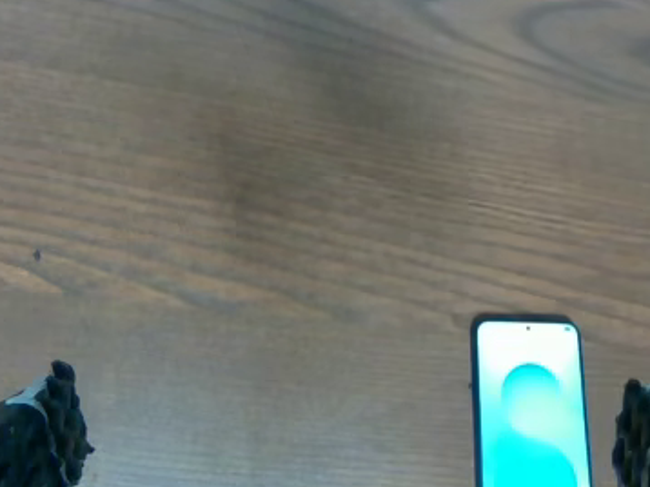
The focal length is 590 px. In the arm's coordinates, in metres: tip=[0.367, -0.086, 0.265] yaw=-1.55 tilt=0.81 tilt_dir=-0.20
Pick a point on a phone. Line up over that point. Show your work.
Phone: pixel (531, 438)
Spot straight below the gripper: (250, 413)
Error right in the picture: about 0.175 m
Error up in the picture: about -0.014 m
Picture right, in the arm's axes = (cos(yaw), sin(yaw)) = (cos(-1.55), sin(-1.55)) = (0.021, -1.000)
Picture up, in the arm's axes = (-sin(yaw), cos(yaw)) = (1.000, 0.021)
Move = error right * picture right + error up * picture up = 0.175 * (0.021, -1.000) + (-0.014) * (1.000, 0.021) = (-0.010, -0.175) m
Goal = tip + move = (0.367, -0.086) + (-0.010, -0.175) = (0.357, -0.261) m
Distance to move = sqrt((-0.010)^2 + (-0.175)^2) = 0.175 m
Lined up before moving (within 0.02 m)? 0.175 >= 0.02, so no
